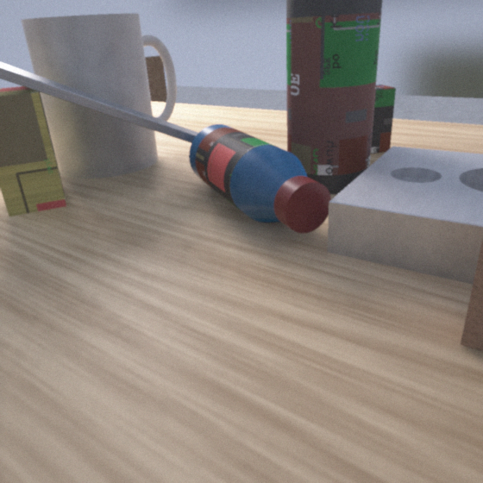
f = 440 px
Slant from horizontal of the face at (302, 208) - 90 degrees
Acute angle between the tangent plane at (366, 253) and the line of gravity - 0 degrees
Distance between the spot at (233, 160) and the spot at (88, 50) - 169 mm
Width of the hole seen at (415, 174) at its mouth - 29 mm
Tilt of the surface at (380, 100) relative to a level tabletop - 90 degrees
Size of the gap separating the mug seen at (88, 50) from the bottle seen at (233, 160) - 79 mm
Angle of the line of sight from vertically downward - 64 degrees
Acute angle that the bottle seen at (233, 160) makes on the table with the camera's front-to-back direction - 23 degrees
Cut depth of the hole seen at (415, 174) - 6 mm
